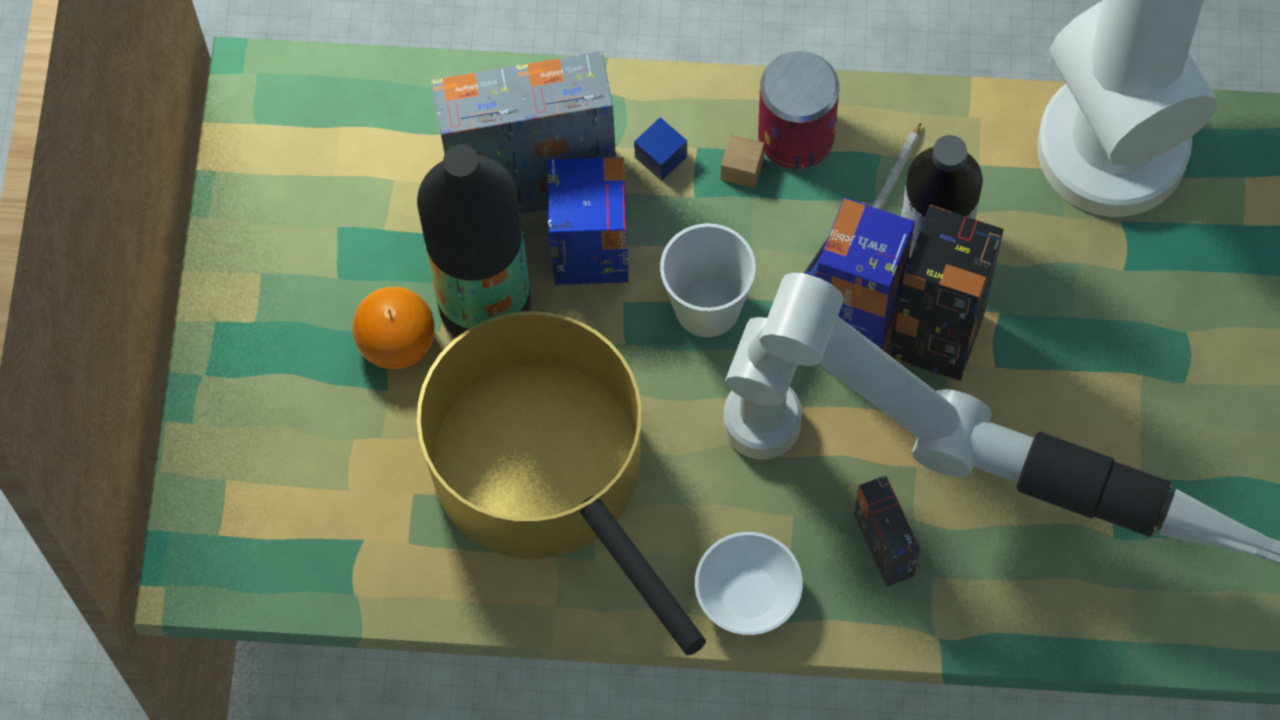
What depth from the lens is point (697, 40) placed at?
364.4cm

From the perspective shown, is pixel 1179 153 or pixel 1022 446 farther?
pixel 1179 153

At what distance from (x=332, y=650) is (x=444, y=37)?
77.8cm

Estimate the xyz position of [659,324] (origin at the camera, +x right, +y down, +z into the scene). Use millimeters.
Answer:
(18, -33, 2833)

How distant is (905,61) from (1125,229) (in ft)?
2.674

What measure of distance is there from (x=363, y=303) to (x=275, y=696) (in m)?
0.723

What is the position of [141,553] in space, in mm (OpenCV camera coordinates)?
(-467, 181, 2822)

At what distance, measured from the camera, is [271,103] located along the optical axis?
2.927 metres

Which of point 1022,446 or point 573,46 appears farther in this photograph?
point 573,46

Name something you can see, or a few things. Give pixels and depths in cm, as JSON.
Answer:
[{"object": "bowl", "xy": [748, 583], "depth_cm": 273.3}, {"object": "box", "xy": [588, 220], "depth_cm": 274.1}]

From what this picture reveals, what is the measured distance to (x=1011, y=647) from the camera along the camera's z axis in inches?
106.69

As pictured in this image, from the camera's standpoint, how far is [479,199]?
2.585m

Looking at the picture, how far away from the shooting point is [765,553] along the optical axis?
2.732 m

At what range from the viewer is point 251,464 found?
109.78 inches

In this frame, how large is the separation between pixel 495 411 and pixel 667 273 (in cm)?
20.6

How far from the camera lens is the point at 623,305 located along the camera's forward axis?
9.321 feet

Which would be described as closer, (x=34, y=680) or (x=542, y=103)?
(x=542, y=103)

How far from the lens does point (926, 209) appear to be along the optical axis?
272.4cm
